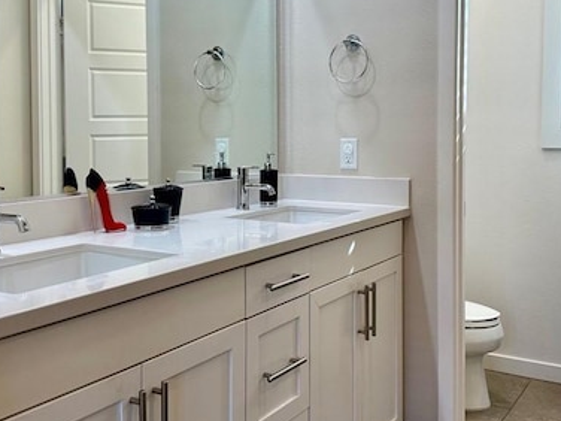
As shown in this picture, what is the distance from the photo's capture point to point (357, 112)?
2488 mm

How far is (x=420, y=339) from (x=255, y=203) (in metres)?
0.78

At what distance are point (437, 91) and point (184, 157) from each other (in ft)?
3.01

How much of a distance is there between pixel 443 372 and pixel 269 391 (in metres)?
0.93

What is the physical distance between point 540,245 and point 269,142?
1.40 meters

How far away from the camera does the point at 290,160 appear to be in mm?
2678

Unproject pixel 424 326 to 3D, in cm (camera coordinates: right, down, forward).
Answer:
(52, 41, 242)

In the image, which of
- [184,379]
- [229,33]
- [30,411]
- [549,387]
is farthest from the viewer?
[549,387]

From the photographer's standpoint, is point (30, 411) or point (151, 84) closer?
point (30, 411)

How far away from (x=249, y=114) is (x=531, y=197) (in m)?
1.43

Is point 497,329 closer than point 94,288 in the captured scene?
No

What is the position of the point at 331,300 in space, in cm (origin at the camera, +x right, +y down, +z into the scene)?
(15, 26, 197)

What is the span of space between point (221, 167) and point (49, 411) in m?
1.47

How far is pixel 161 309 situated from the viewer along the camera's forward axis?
1.33m

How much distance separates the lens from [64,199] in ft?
6.09

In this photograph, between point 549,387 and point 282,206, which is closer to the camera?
point 282,206

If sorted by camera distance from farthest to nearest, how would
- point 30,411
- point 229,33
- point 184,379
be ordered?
point 229,33 → point 184,379 → point 30,411

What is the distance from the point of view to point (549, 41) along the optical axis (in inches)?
117

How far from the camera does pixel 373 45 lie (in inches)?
95.2

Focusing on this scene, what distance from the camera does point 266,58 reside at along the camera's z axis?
8.64 ft

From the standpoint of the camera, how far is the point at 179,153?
2331mm

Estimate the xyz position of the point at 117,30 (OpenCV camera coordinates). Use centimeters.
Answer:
(-50, -56, 206)

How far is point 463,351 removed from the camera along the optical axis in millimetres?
2425
